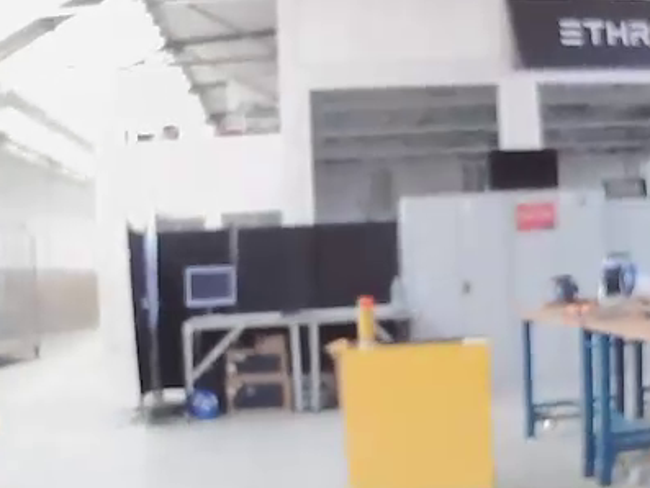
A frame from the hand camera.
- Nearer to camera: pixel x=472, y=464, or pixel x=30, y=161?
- pixel x=472, y=464
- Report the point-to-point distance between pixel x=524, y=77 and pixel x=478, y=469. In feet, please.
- 13 ft
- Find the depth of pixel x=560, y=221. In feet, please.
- 23 ft
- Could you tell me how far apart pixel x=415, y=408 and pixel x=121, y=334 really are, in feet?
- 17 ft
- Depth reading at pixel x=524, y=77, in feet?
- 24 ft
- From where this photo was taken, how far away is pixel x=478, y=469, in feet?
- 14 ft
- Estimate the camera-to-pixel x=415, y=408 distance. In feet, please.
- 14 ft
